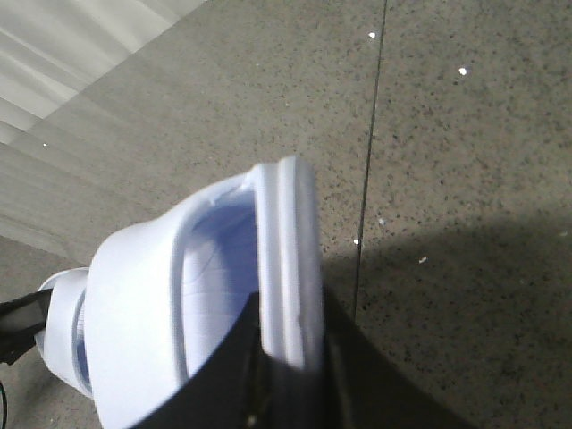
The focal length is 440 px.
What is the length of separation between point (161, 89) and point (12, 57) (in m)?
0.418

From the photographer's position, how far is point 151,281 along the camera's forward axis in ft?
0.389

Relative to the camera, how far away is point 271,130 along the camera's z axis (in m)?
0.409

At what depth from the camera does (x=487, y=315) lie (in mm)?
219

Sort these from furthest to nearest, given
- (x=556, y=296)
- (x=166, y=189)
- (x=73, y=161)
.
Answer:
1. (x=73, y=161)
2. (x=166, y=189)
3. (x=556, y=296)

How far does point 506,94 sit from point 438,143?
4.6 cm

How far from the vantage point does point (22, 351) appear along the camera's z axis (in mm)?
395

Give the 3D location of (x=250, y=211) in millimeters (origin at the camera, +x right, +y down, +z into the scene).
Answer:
(-11, 2, 145)

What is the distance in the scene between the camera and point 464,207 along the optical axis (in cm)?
25.0

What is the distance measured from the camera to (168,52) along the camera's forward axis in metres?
0.679

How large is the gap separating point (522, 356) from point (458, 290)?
0.139 feet

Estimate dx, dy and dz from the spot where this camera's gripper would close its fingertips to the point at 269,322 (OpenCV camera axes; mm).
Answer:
(-6, -8, -29)

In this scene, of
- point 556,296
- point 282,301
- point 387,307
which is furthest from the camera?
point 387,307

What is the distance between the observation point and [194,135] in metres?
0.508

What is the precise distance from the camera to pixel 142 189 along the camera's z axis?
53.7 centimetres

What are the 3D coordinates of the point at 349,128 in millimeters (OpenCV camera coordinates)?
(51, -59, 341)

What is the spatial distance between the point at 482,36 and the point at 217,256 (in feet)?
0.778

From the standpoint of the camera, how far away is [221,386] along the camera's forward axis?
2.84 inches

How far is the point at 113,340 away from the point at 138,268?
25 mm

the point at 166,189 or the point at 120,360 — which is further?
the point at 166,189

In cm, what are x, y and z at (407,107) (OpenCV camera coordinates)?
(8.8, -6.8, 31.0)

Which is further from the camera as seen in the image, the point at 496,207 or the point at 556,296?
the point at 496,207

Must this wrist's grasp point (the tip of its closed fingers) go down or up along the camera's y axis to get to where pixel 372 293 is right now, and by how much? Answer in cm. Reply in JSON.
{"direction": "down", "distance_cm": 2.2}

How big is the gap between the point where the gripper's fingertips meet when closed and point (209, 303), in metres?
0.072

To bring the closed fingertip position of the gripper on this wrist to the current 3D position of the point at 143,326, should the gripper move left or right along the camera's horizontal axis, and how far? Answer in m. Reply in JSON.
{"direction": "left", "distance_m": 0.041}

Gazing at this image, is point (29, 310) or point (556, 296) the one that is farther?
point (29, 310)

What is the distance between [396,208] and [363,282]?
52 mm
